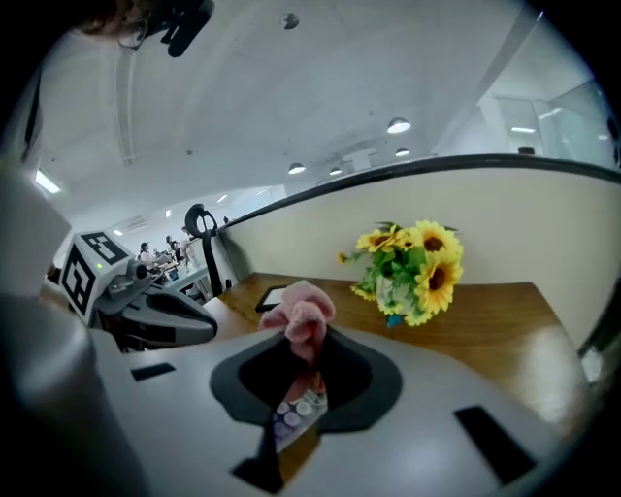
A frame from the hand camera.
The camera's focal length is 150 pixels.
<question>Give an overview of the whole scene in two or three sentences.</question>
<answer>A wooden desk stands against a pale partition with a dark top edge, and a bunch of yellow sunflowers with green leaves is on it. A soft pink item is at the gripper's black fingers in the foreground, and a white device with black-and-white square markers is on the left. People can be seen in the background under a white ceiling with lights.</answer>
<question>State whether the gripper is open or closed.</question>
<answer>Closed around a soft pink item</answer>
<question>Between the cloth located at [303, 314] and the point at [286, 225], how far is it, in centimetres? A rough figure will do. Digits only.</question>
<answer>43</answer>
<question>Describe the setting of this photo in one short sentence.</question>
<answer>It is a bright indoor space like an office, with a wooden desk against a partition.</answer>
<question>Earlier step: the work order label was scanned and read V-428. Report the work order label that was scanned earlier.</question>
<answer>The work order label read V-428.</answer>
